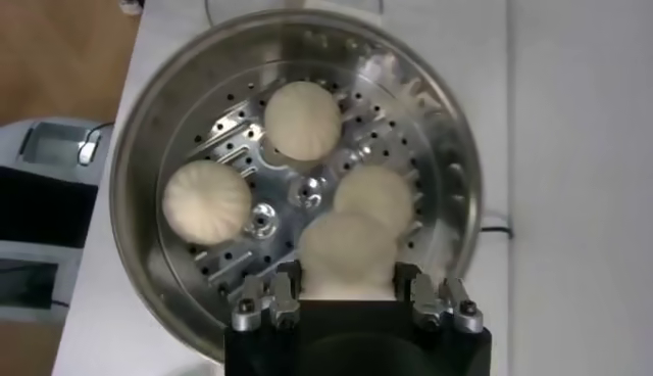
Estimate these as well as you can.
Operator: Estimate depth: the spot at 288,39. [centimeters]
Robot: 32.5
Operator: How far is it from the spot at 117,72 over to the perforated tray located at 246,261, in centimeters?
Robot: 124.3
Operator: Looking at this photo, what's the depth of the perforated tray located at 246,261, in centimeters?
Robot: 32.1
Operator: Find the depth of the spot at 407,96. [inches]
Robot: 12.4
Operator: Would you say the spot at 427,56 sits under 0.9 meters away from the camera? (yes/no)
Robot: yes
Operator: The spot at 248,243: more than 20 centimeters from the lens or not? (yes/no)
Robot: yes
